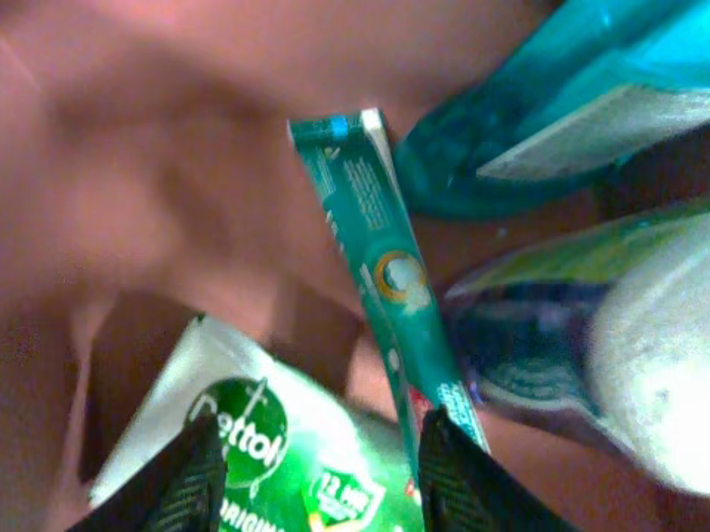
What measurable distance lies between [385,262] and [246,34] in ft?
0.245

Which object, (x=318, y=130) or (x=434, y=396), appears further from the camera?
(x=318, y=130)

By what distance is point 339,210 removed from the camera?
0.521 feet

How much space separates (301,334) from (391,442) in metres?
0.046

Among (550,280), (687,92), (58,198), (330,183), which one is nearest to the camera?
(687,92)

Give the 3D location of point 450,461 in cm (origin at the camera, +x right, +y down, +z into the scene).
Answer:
(1.4, 3.0, 7.4)

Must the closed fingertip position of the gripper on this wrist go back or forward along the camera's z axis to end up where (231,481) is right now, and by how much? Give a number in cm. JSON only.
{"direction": "forward", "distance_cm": 2.5}

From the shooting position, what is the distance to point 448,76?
6.09 inches

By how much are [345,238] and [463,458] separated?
0.095 metres

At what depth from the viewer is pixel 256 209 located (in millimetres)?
163

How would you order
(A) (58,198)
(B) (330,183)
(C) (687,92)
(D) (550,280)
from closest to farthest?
(C) (687,92), (D) (550,280), (A) (58,198), (B) (330,183)

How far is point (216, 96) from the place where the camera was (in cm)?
14.1

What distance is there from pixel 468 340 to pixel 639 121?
6.7 cm

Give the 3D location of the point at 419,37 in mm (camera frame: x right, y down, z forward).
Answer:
(17, -61, 129)

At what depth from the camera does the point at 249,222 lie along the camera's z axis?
0.532 feet

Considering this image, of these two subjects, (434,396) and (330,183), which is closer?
(434,396)

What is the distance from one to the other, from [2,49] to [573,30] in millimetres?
119

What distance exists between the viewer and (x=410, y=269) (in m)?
0.150

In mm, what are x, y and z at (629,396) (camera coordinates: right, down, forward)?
(43, 21, 78)

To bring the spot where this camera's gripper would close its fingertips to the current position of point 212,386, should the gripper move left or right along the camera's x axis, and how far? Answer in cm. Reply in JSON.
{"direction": "left", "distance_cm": 3.1}

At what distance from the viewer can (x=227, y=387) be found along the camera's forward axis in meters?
0.127

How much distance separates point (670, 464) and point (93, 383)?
146 millimetres

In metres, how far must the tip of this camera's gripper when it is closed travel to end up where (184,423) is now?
0.048

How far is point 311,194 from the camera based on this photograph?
0.168m

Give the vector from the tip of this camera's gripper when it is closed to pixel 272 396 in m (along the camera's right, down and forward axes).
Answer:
(-0.015, 0.001, 0.034)

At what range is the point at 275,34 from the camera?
4.49 inches

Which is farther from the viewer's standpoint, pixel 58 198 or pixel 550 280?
pixel 58 198
